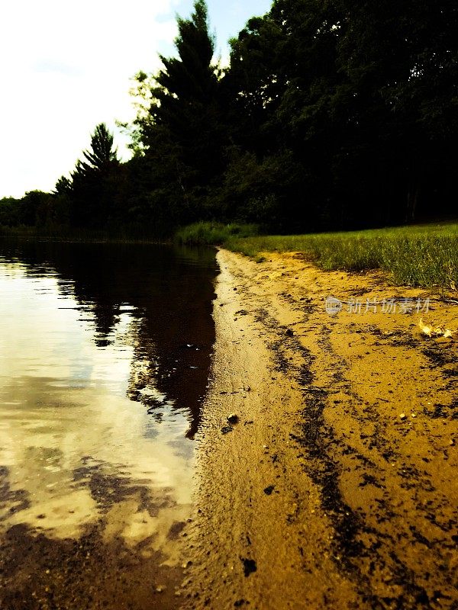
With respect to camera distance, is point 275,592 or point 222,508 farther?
point 222,508

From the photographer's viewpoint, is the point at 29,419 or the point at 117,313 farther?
the point at 117,313

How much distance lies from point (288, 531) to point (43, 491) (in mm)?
1027

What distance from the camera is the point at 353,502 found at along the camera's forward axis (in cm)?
133

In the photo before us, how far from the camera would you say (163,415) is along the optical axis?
7.29 feet

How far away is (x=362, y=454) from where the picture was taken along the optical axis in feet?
5.26

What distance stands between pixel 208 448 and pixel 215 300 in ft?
13.2

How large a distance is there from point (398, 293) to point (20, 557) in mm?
3958

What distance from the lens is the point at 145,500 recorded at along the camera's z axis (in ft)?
4.81

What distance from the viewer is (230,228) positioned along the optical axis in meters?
23.4

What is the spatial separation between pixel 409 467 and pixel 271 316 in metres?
2.82

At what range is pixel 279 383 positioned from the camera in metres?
2.47

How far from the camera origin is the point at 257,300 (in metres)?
5.15

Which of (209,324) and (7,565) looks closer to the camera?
(7,565)

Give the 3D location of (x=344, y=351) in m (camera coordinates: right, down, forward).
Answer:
(0.91, 0.36, 2.79)

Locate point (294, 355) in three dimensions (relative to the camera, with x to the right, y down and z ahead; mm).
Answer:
(532, 414, 2900)

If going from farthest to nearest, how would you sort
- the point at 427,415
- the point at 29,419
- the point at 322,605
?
the point at 29,419 → the point at 427,415 → the point at 322,605

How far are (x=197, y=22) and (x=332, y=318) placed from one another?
4170cm

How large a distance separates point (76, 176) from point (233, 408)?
56905 millimetres

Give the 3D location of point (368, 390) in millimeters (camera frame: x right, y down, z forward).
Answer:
(843, 515, 2154)

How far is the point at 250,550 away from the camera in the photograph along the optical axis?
3.89 ft

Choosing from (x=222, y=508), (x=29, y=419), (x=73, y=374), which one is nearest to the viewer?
(x=222, y=508)

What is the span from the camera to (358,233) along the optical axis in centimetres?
1420
